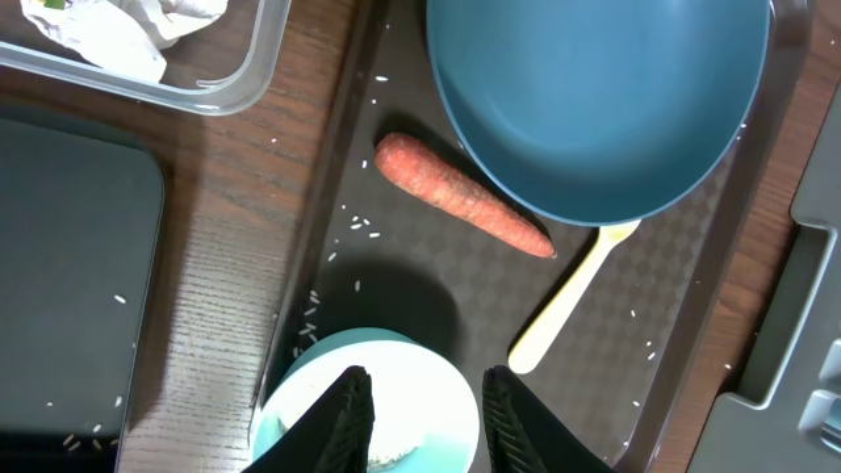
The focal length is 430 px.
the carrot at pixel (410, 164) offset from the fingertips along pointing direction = 15cm.
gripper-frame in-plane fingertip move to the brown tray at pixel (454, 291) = Right: 2cm and down: 8cm.
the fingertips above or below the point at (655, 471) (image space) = Above.
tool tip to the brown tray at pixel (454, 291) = 18cm.
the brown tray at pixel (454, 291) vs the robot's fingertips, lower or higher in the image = Higher.
